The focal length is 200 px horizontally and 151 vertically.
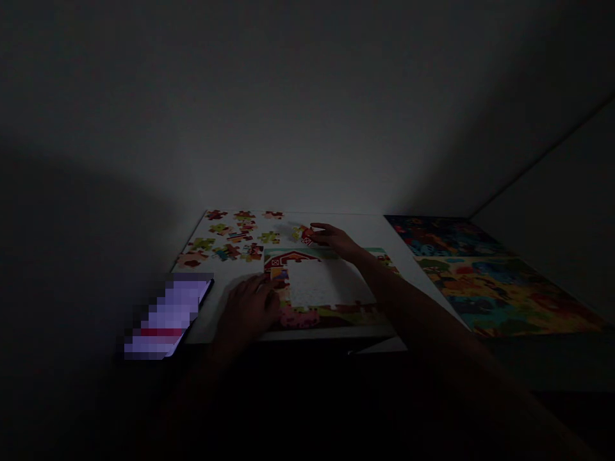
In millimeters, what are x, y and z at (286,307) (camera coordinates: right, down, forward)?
(-39, 189, 363)

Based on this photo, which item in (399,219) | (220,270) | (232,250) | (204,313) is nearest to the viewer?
(204,313)

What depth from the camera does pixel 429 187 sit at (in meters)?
0.721

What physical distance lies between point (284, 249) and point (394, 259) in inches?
11.15

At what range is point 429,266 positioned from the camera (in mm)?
518

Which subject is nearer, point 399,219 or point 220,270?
point 220,270

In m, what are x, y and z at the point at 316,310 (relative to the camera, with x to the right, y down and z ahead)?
(0.016, 0.196, 0.368)

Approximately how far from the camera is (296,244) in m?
0.521

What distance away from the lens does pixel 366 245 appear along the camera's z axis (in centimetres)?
56.5

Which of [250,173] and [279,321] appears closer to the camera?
[279,321]

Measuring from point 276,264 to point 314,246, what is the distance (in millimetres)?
111

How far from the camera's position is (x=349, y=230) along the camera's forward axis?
2.031ft

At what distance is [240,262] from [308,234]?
18.2 centimetres

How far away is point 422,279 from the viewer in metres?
0.473

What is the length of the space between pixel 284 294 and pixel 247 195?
433 mm

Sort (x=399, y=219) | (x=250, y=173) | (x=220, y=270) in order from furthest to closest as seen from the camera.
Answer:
(x=399, y=219) > (x=250, y=173) > (x=220, y=270)

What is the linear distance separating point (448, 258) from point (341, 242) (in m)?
0.334

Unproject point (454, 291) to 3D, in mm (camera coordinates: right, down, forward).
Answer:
(322, 179, 457)

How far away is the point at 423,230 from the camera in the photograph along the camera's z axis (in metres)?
0.662

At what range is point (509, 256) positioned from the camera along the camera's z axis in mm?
618

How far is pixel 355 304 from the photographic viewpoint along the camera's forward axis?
39.2 centimetres

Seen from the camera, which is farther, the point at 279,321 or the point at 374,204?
the point at 374,204

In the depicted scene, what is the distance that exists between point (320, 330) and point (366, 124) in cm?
79.4
